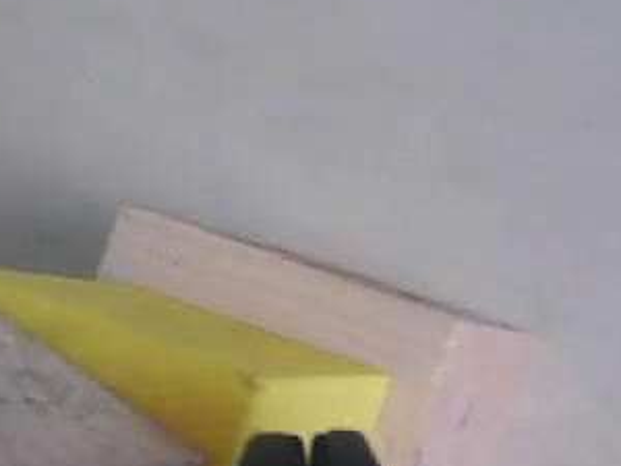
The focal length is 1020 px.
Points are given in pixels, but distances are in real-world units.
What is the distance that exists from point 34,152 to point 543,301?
6.72 inches

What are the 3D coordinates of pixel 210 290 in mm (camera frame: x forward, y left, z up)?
(208, 21, -12)

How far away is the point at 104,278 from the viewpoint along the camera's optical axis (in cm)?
21.7

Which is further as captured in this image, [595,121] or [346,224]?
[346,224]

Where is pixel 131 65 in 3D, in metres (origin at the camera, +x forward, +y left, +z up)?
(0.321, 0.057, 0.053)

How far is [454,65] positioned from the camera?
279 mm

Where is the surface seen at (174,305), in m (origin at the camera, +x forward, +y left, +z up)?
(0.197, 0.026, -0.014)

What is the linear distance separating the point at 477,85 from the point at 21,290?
0.16 m

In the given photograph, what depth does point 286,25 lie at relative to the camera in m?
0.30

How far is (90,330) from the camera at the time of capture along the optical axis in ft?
0.50

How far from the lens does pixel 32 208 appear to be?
1.079 feet

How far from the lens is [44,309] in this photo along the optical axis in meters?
0.15

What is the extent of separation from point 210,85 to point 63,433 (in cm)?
19.9

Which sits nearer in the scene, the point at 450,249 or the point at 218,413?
the point at 218,413

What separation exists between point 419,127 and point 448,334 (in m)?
0.10

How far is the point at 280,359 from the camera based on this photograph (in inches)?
6.56

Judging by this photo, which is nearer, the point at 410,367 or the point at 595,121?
the point at 410,367

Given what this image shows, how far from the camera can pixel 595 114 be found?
26.3cm

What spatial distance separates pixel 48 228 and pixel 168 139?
0.05 metres

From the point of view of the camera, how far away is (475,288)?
0.27 metres

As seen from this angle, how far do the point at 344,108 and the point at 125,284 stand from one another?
0.11 metres

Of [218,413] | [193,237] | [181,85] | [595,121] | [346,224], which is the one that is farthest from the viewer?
[181,85]

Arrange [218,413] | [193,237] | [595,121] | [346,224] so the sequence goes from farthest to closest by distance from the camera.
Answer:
[346,224] → [595,121] → [193,237] → [218,413]
